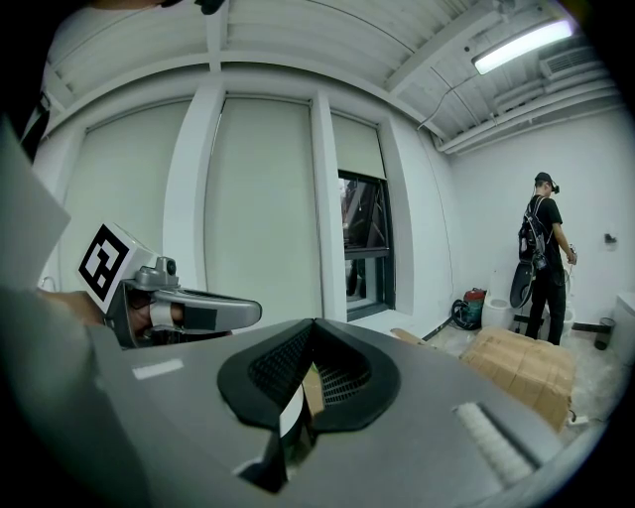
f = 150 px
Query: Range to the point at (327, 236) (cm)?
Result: 102.1 cm
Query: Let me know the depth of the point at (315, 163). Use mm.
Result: 1126 mm
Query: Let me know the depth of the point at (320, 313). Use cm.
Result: 112.2 cm
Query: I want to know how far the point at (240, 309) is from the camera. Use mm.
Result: 138 mm
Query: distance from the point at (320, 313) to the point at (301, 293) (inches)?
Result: 9.3 in
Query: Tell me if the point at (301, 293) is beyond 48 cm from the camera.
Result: yes
